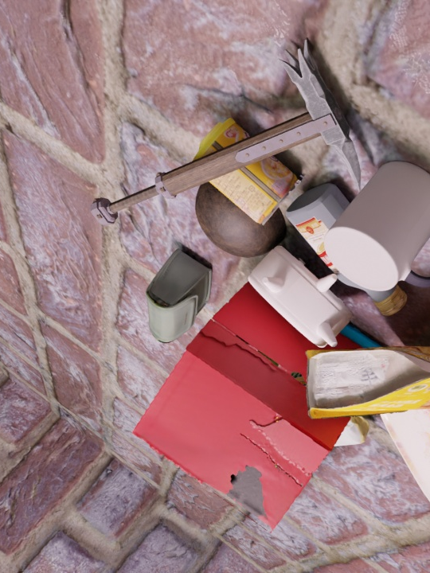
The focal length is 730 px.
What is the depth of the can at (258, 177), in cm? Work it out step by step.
Endpoints: (202, 138), (278, 206)
Real size ≈ 10.9 cm
Size in the image = sqrt((278 - 202)^2 + (206 - 138)^2) = 102 px
Depth = focal length * real size / size in the image = 730 * 10.9 / 102 = 78.0 cm
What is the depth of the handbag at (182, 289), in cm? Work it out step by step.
Endpoints: (202, 263), (152, 334)
Real size ≈ 13.2 cm
Size in the image = sqrt((202 - 152)^2 + (334 - 263)^2) = 87 px
Depth = focal length * real size / size in the image = 730 * 13.2 / 87 = 110.8 cm
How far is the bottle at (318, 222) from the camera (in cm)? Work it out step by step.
Endpoints: (303, 192), (401, 309)
Real size ≈ 16.6 cm
Size in the image = sqrt((401 - 303)^2 + (309 - 192)^2) = 153 px
Depth = focal length * real size / size in the image = 730 * 16.6 / 153 = 79.2 cm
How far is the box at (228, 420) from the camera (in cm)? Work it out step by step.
Endpoints: (304, 337), (198, 481)
Real size ≈ 22.0 cm
Size in the image = sqrt((304 - 198)^2 + (481 - 337)^2) = 179 px
Depth = focal length * real size / size in the image = 730 * 22.0 / 179 = 89.7 cm
